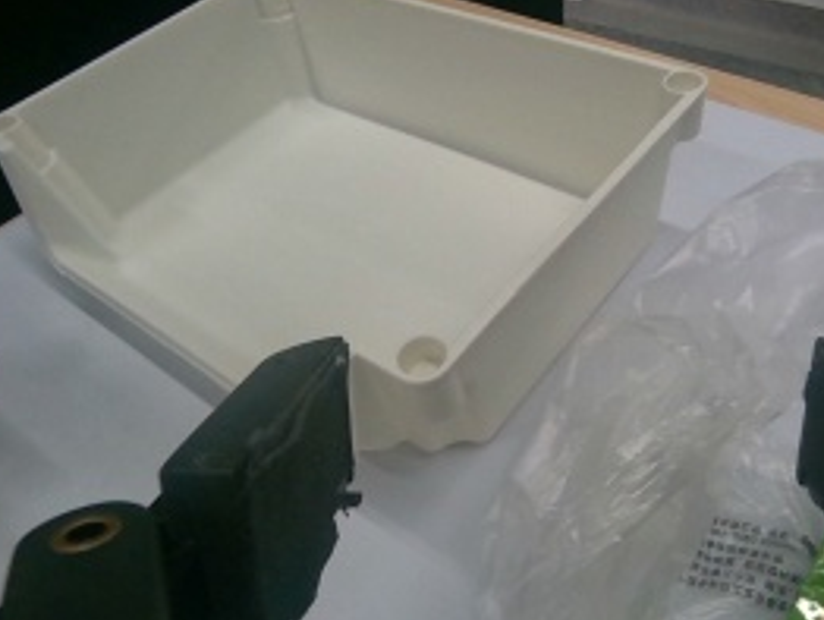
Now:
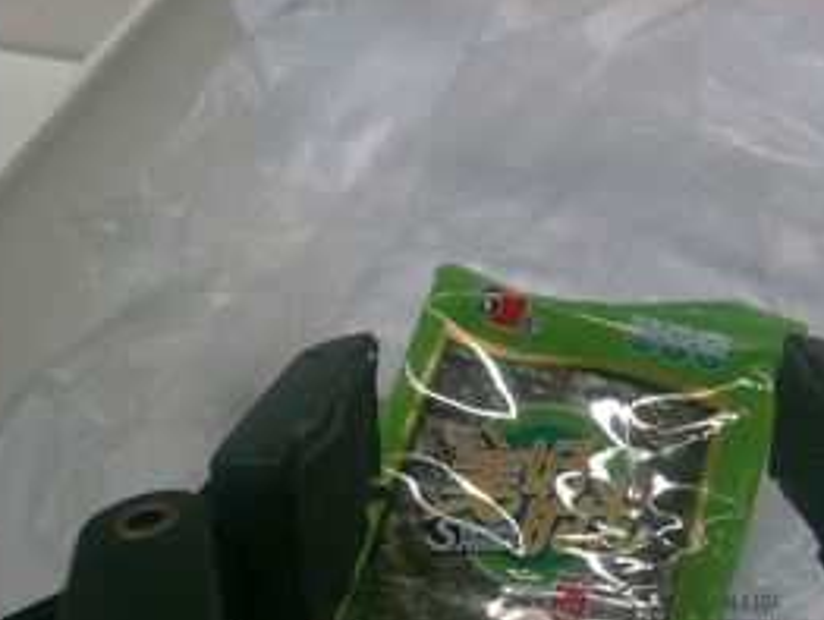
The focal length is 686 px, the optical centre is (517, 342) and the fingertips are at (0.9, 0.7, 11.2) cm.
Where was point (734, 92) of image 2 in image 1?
out of view
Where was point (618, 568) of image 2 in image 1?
out of view
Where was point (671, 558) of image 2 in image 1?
out of view
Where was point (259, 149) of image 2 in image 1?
[724, 288]
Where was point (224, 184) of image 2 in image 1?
[686, 307]
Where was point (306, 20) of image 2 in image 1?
[794, 193]
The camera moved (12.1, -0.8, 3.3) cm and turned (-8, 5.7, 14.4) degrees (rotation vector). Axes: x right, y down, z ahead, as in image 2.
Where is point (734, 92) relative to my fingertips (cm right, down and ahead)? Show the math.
Same point in image 1: out of view, so can't triangulate
Estimated depth ≈ 19.5 cm
Right of the camera = (x - centre x) * depth / focal length = (734 - 517) * 19.5 / 686 = 6.2 cm
Down from the camera = (y - centre y) * depth / focal length = (92 - 342) * 19.5 / 686 = -7.1 cm
From the fingertips = (right, down, depth) - fingertips = (6.2, -7.1, 19.5) - (0.9, 0.7, 11.2) = (5.3, -7.8, 8.3) cm
Would closing now pinch that exact spot? no
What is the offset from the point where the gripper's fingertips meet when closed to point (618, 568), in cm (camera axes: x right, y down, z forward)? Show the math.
Same point in image 1: out of view, so can't triangulate
Estimated depth ≈ 17.2 cm
Right of the camera = (x - centre x) * depth / focal length = (618 - 517) * 17.2 / 686 = 2.5 cm
Down from the camera = (y - centre y) * depth / focal length = (568 - 342) * 17.2 / 686 = 5.7 cm
From the fingertips = (right, down, depth) - fingertips = (2.5, 5.7, 17.2) - (0.9, 0.7, 11.2) = (1.6, 5.0, 6.0) cm
Would closing now pinch that exact spot? no
